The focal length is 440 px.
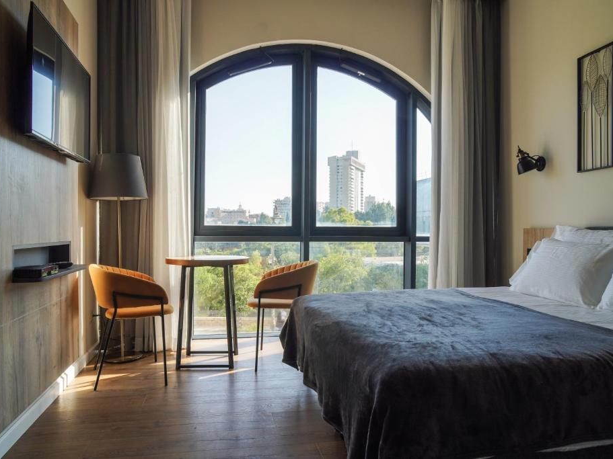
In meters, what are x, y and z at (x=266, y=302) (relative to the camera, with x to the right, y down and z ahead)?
(-0.30, 0.55, 3.32)

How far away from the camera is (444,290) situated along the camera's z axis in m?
2.88

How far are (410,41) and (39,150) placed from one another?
3.38 metres

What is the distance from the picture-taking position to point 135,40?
3603 millimetres

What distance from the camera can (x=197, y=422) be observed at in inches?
89.5

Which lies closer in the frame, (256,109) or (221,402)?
(221,402)

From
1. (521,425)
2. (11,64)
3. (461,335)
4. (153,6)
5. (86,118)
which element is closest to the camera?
(521,425)

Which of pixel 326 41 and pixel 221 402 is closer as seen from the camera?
pixel 221 402

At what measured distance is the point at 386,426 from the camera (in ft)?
4.28

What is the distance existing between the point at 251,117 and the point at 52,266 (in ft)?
7.85

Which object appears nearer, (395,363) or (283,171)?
(395,363)

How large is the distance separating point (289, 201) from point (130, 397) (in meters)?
2.22

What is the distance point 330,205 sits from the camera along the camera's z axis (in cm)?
424

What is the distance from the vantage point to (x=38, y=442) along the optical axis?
204 cm

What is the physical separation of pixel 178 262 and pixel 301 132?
5.95 ft

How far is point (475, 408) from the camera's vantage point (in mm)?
1356

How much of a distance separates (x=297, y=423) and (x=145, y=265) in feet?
6.52

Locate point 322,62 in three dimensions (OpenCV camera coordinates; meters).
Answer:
(0.15, -1.62, 4.24)

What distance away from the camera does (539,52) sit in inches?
145

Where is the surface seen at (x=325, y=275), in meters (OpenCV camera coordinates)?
(0.18, 0.45, 4.22)

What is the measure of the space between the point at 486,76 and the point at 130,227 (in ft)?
11.6

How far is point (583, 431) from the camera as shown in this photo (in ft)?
4.72

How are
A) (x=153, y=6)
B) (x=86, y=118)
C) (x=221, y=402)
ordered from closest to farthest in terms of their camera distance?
(x=221, y=402) → (x=86, y=118) → (x=153, y=6)
